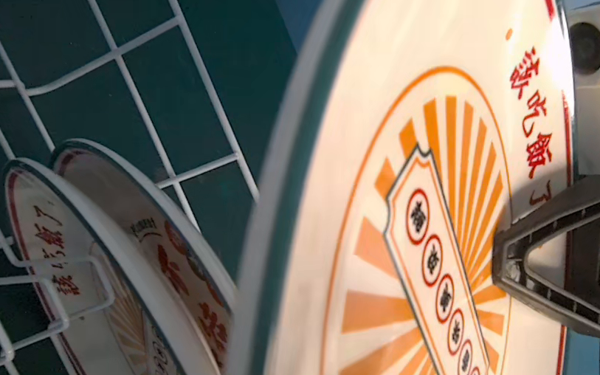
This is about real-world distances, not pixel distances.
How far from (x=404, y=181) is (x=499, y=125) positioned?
0.065 m

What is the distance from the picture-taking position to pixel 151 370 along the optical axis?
0.290 meters

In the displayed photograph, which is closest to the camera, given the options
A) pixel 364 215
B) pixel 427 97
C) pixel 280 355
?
pixel 280 355

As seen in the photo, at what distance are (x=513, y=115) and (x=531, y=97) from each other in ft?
0.046

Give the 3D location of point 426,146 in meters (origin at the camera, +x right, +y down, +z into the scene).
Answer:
(0.030, -0.009, 0.112)

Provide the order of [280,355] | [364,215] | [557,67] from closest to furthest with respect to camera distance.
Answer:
[280,355] → [364,215] → [557,67]

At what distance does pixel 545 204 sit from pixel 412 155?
0.318 ft

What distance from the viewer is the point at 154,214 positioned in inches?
8.61

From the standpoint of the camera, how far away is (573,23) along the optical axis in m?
0.191

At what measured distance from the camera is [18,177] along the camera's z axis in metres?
0.259

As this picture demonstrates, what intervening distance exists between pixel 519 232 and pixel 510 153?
0.085 feet

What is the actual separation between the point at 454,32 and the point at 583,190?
10.6cm

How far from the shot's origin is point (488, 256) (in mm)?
158

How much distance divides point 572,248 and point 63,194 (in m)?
0.201

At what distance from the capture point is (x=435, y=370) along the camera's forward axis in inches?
4.95

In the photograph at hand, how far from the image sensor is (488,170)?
151 mm

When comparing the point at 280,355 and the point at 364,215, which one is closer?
the point at 280,355

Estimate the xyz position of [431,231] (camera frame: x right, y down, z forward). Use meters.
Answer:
(0.033, 0.011, 0.119)

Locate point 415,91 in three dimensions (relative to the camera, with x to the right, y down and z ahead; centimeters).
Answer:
(2.5, -1.9, 10.3)

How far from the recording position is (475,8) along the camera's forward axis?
0.121 meters

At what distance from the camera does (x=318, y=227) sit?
2.62 inches

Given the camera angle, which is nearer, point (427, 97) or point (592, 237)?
point (427, 97)
